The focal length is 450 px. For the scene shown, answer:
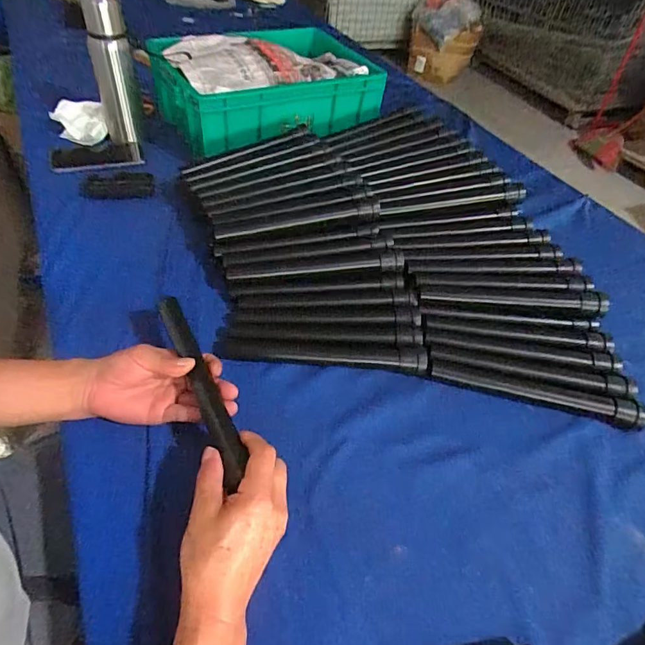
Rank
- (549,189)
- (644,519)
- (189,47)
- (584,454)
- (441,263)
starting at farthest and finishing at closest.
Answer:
(549,189) > (189,47) > (441,263) > (584,454) > (644,519)

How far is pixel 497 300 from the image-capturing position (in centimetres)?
61.1

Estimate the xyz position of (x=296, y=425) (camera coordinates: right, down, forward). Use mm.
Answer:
(-29, 112, 486)

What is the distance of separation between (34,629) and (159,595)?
13.0 centimetres

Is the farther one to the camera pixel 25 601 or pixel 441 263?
pixel 441 263

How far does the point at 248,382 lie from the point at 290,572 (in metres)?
0.201

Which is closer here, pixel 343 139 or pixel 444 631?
pixel 444 631

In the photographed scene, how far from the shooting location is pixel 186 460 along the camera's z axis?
46.1 centimetres

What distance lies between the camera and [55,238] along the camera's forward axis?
77.3 cm

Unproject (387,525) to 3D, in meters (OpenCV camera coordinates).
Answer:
(0.064, 0.197, 0.437)

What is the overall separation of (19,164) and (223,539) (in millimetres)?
1450

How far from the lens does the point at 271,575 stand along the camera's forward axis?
1.301 feet

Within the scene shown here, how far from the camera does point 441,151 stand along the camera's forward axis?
0.785 meters

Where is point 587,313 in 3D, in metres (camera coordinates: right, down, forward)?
(0.353, -0.012, 0.599)

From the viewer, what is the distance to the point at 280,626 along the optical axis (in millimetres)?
373

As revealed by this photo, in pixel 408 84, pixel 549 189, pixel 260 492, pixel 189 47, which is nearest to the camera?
pixel 260 492

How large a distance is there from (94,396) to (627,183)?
2.587 m

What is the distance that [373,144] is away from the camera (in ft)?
2.625

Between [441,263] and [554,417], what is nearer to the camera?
[554,417]

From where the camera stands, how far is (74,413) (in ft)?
1.465

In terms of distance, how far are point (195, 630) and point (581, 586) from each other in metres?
0.340

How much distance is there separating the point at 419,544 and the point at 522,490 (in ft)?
0.427

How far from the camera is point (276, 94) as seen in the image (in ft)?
2.462
